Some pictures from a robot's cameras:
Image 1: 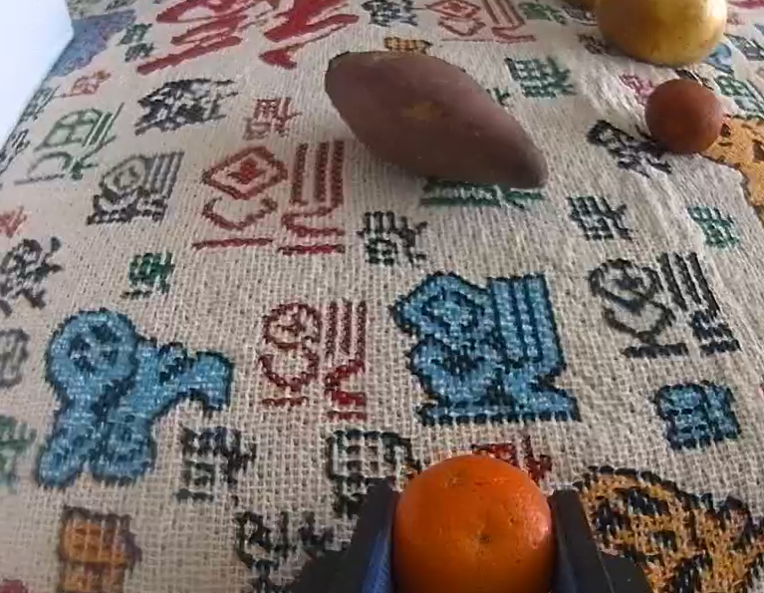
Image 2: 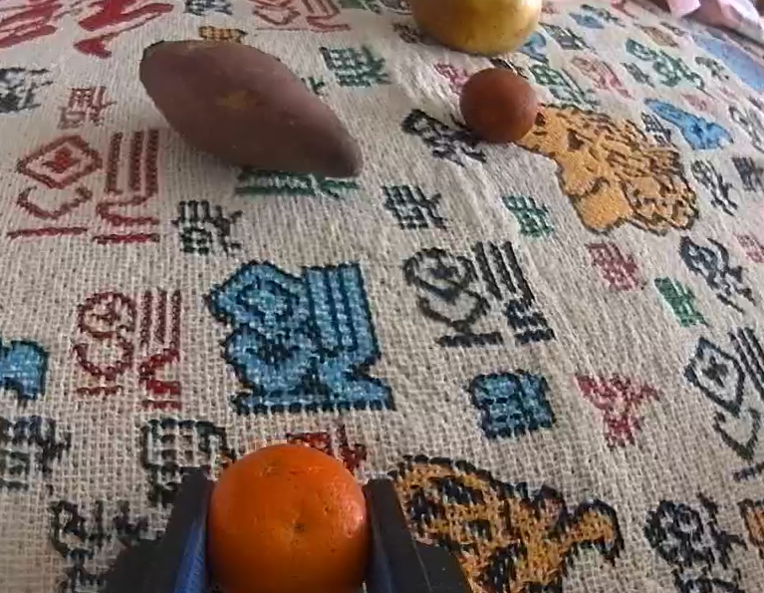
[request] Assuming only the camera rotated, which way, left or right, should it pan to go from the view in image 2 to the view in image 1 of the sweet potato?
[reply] left
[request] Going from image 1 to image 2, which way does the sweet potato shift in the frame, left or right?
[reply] left
